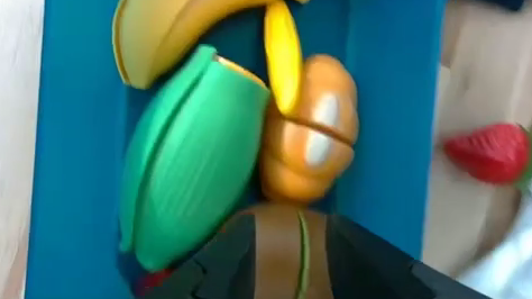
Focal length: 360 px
Prompt: Tell me the along-axis distance from the gripper's tips to the tupperware.
Response: 89 mm

Prompt: how much do we translate the arm in the plane at right angles to the fingers to target the red strawberry at (494, 153)
Response: right 100 mm, then up 3 mm

Prompt: how far forward along the gripper's axis is the yellow banana at (282, 45) relative to the finger tips
Response: 71 mm

